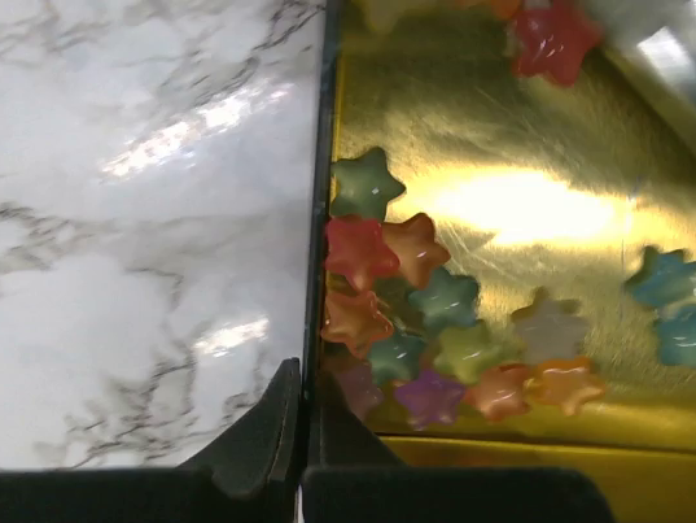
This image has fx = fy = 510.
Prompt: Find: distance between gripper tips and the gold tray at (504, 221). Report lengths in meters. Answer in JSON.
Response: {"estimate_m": 0.071}

